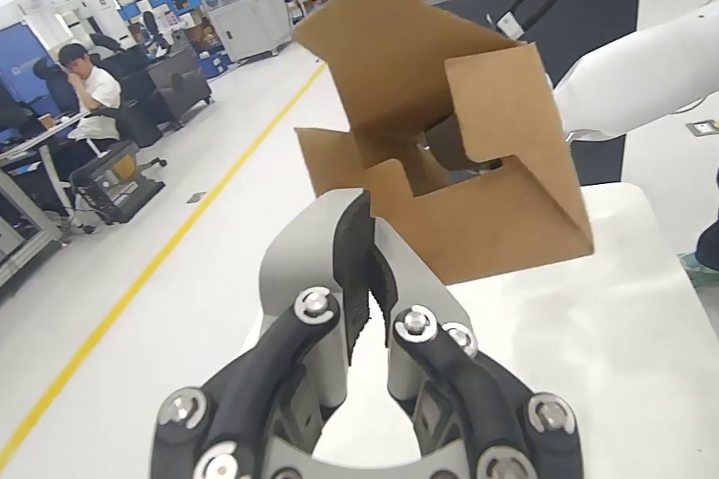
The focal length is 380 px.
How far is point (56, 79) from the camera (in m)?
3.238
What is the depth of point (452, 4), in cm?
95.3
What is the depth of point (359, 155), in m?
0.165
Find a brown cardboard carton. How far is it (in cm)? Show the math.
Position in the image: (407, 63)
Edge pixels: (307, 164), (551, 92)
Size in pixels = sqrt((551 - 307)**2 + (164 - 92)**2) = 254 px
Actual size ~ 9.9 cm
Distance from the camera = focal length * actual size / size in pixels = 380 * 9.9 / 254 = 14.8 cm
